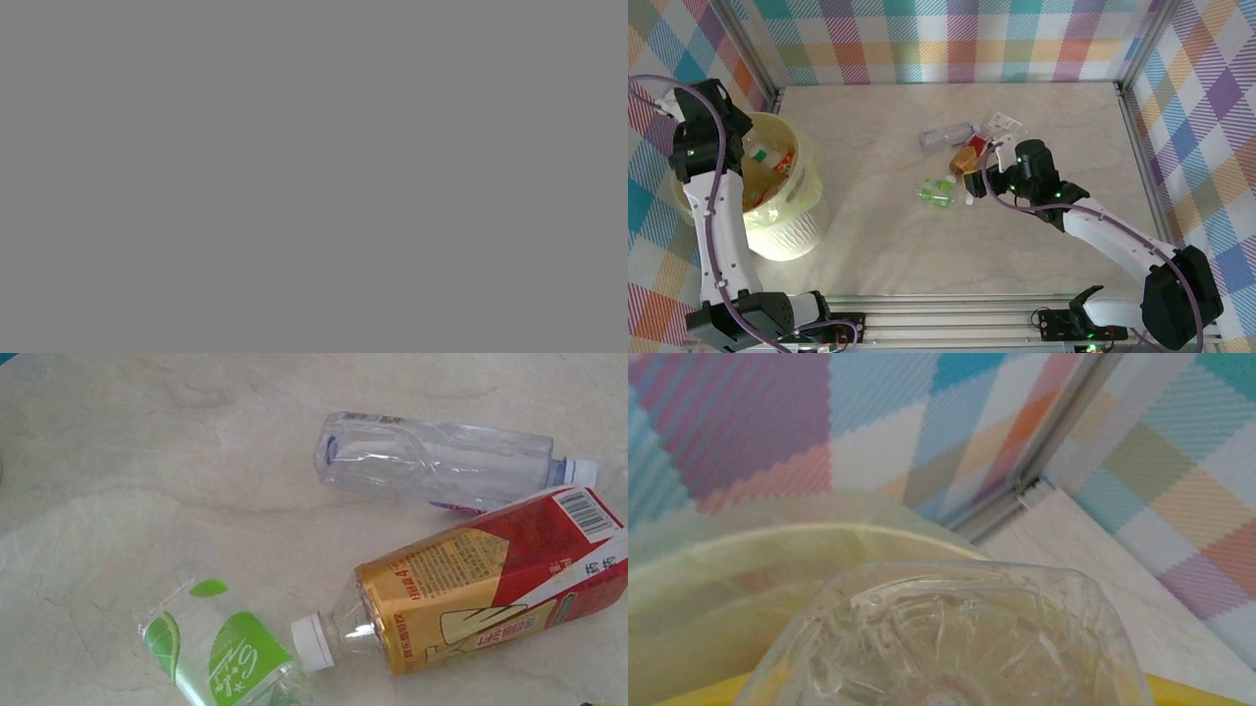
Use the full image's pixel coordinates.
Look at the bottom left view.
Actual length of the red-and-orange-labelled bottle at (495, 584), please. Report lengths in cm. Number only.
17.8
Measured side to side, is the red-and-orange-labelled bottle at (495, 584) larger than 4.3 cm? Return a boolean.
true
